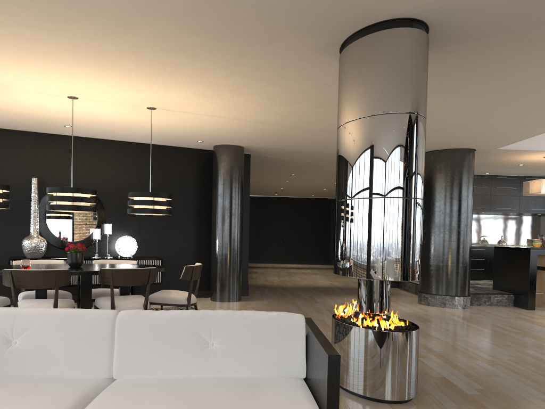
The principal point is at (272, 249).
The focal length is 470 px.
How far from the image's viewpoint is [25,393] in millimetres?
1993

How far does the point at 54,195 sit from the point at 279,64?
2882 millimetres

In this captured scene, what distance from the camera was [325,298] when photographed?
900 centimetres

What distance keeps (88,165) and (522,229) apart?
10.3m

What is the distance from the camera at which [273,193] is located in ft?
58.0

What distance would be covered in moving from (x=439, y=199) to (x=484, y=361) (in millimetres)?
4108

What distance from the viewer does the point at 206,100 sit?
17.9ft

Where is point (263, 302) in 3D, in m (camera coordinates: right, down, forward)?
(-0.16, 0.93, 8.32)

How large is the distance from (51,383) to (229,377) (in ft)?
2.69

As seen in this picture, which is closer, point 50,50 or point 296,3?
point 296,3

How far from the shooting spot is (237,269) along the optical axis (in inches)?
326

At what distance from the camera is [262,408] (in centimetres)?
187

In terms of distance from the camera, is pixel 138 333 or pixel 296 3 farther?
pixel 296 3

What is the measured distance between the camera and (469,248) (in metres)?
8.08

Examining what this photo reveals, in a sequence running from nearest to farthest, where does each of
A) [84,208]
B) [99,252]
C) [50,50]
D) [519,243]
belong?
[50,50]
[84,208]
[99,252]
[519,243]

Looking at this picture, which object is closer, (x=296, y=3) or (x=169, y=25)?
(x=296, y=3)

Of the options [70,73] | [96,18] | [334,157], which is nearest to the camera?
[96,18]

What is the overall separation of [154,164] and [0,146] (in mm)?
2334

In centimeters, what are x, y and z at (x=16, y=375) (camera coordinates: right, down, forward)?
(-125, 61, 230)

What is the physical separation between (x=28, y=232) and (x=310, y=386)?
6.63 m

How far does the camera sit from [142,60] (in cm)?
423

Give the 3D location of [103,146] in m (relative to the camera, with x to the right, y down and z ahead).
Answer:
(-2.83, -1.72, 7.86)

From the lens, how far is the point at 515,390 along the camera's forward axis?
3762 millimetres
